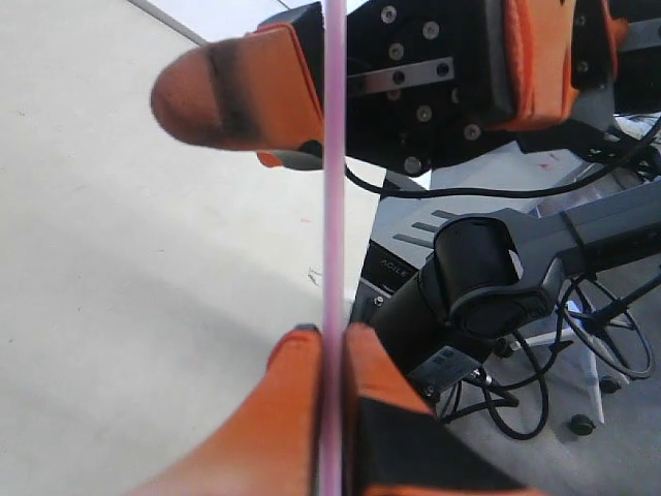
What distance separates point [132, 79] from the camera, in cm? about 62.8 centimetres
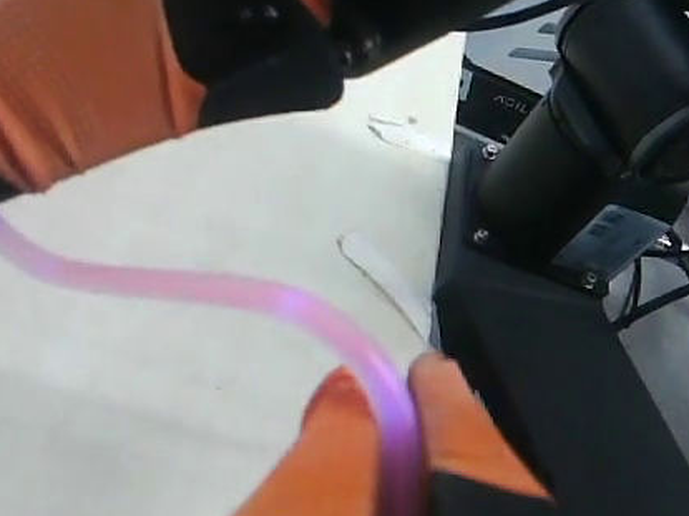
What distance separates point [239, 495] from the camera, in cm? about 37.0 centimetres
